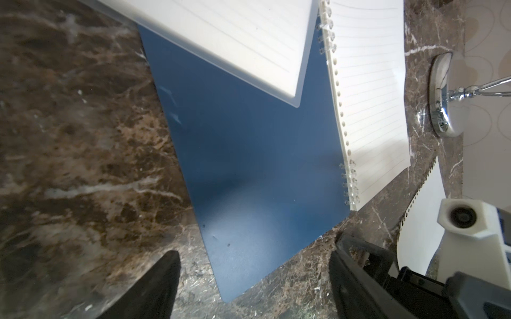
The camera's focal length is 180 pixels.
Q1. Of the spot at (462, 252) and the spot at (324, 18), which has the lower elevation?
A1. spot at (324, 18)

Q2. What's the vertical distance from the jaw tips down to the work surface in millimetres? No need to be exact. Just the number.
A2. 39

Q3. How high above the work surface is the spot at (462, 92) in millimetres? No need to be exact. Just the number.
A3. 27

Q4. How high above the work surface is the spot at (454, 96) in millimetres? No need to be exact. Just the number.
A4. 22

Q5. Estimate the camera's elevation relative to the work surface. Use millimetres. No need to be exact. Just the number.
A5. 121

